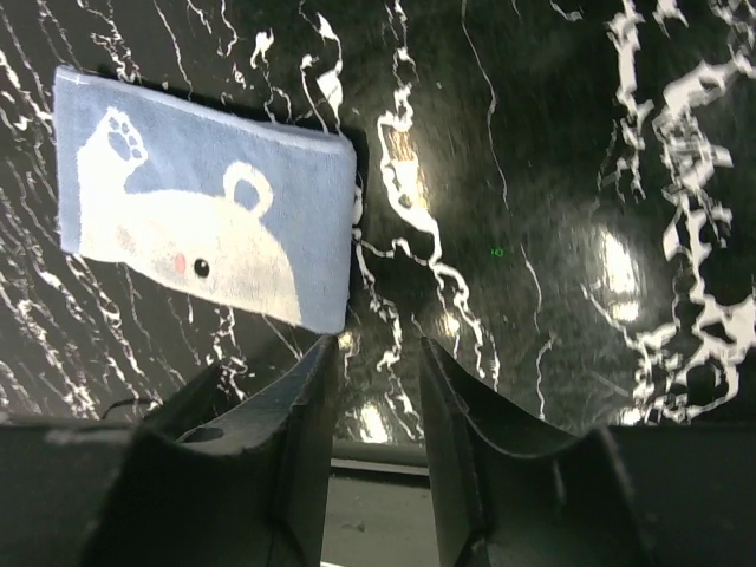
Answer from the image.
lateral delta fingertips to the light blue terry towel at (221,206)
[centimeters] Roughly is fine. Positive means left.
10
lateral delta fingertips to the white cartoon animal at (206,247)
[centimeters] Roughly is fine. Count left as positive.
12
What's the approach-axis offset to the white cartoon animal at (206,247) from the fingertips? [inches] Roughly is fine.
6
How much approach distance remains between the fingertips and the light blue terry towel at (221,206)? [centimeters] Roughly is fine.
15
